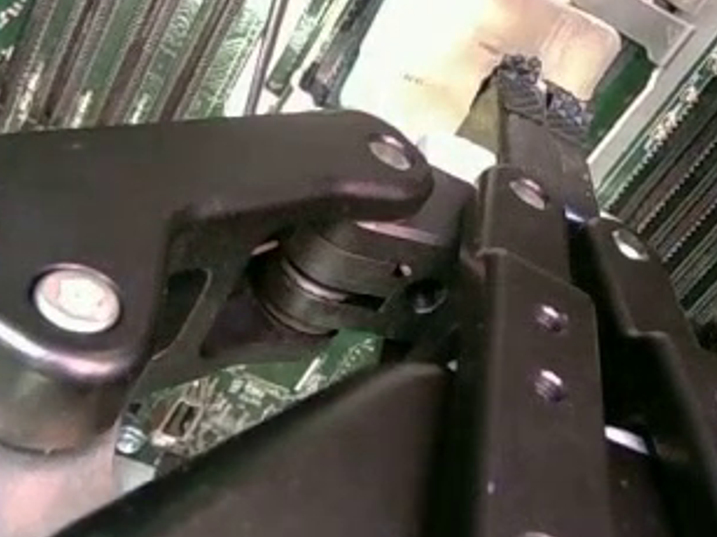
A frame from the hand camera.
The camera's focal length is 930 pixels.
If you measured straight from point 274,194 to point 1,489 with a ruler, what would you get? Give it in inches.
1.5 inches
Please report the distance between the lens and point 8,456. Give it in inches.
2.8 inches
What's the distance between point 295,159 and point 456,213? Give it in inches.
1.0 inches
